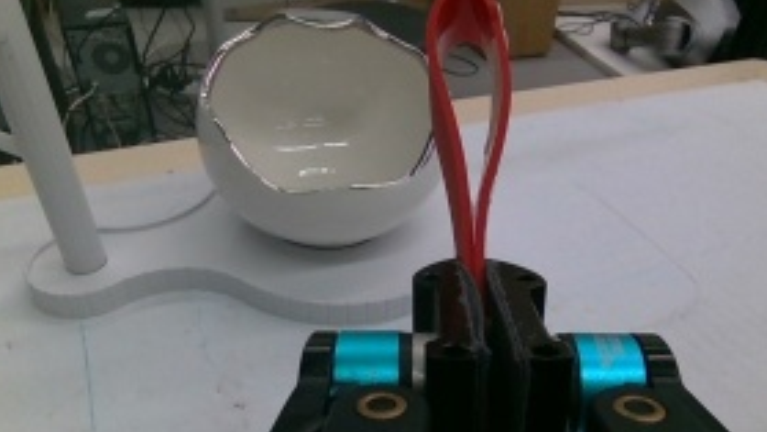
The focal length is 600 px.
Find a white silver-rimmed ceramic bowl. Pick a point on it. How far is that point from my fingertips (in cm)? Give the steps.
Where the fingertips would meet: pixel (466, 323), depth ≈ 11.4 cm
White silver-rimmed ceramic bowl: pixel (312, 103), depth ≈ 36.1 cm
Forward = object depth - fingertip depth = 36.1 - 11.4 = 24.7 cm
Right of the fingertips ≈ -7.2 cm
Down from the fingertips ≈ -11.7 cm
Straight-line distance = √(forward² + right² + down²) = √(24.7² + (-7.2)² + (-11.7)²) = 28.3 cm
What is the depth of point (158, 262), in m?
0.318
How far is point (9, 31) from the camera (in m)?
0.230
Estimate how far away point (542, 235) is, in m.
0.386
